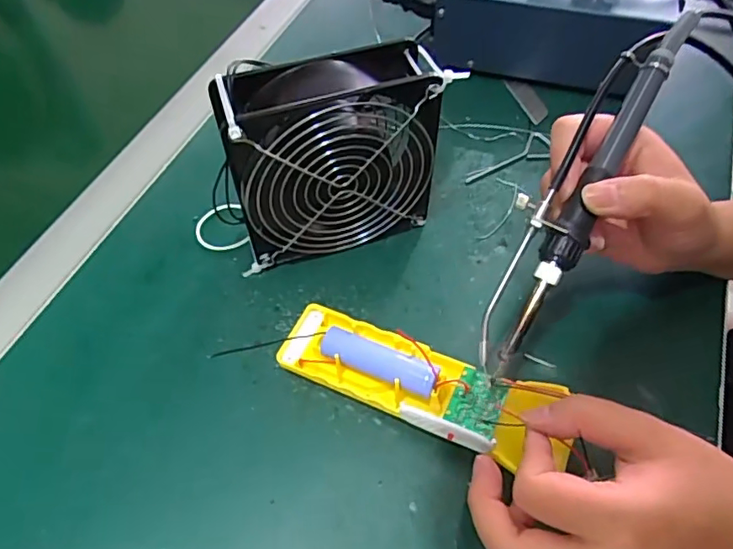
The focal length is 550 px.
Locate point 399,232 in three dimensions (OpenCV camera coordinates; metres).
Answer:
(0.023, -0.029, 0.381)

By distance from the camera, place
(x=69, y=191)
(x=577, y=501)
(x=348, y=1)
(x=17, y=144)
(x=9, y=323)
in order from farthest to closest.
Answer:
(x=69, y=191), (x=17, y=144), (x=348, y=1), (x=9, y=323), (x=577, y=501)

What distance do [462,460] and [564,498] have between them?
79mm

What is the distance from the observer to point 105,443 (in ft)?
0.983

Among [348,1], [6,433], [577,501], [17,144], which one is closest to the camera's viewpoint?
[577,501]

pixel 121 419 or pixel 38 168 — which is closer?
pixel 121 419

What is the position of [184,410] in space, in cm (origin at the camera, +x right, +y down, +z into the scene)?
(-10.4, 7.8, 31.4)

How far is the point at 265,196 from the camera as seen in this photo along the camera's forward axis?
0.310 m

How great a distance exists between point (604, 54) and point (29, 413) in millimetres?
463

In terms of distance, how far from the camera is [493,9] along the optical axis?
0.421m

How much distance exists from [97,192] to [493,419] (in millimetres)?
331

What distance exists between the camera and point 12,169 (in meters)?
1.059

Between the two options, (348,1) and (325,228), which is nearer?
(325,228)

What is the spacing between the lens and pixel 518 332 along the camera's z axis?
0.275m

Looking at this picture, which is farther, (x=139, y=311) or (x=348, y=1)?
(x=348, y=1)

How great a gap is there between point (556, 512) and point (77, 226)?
358 mm

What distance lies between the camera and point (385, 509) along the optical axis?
0.284 metres

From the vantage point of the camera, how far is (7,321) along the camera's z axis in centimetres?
34.4

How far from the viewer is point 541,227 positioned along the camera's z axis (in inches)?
10.64

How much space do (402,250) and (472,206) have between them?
0.214ft

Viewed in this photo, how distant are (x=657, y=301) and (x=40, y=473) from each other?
369 mm

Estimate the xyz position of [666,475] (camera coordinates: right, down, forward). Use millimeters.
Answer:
(122, 82, 223)

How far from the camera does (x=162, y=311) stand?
34.7 cm
